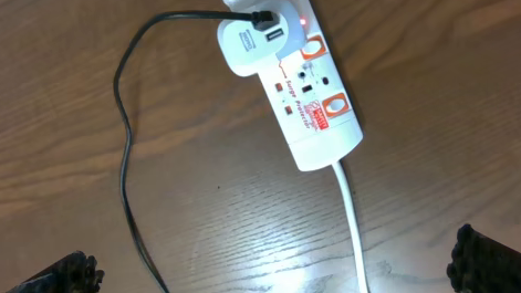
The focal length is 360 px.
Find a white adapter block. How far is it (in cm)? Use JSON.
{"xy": [278, 51], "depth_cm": 28.2}
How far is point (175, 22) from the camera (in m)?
0.35
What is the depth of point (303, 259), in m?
0.37
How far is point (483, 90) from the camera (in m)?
0.31
